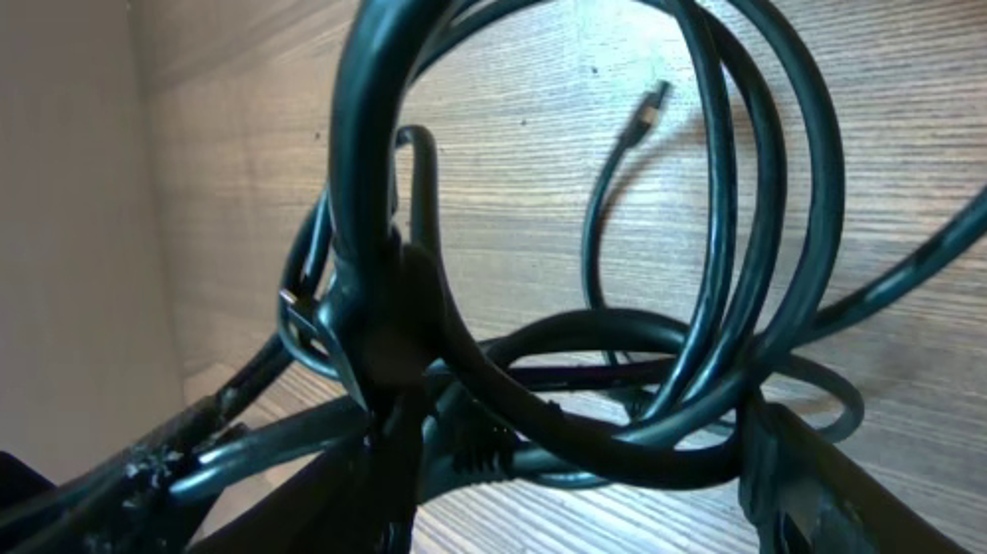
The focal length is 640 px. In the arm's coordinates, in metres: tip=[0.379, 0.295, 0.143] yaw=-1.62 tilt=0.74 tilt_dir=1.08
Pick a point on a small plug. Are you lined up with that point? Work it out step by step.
Small plug: pixel (645, 115)
Going straight down, the gripper lands at: (883, 255)
Offset right in the image ≈ -0.096 m
Offset up in the image ≈ 0.044 m
Image right, in the arm's axes = (cos(yaw), sin(yaw)) = (cos(-1.62), sin(-1.62)) = (-0.049, -0.999)
Image up, in the arm's axes = (-sin(yaw), cos(yaw)) = (0.999, -0.049)
Move = offset right · image right + offset up · image up = -0.096 · (-0.049, -0.999) + 0.044 · (0.999, -0.049) = (0.049, 0.094) m
Target = tip + move = (0.379, 0.295) + (0.049, 0.094) = (0.428, 0.389) m
Length of the move = √(0.049² + 0.094²) = 0.106 m
Lined up (within 0.02 m)? 0.106 ≥ 0.02, so no
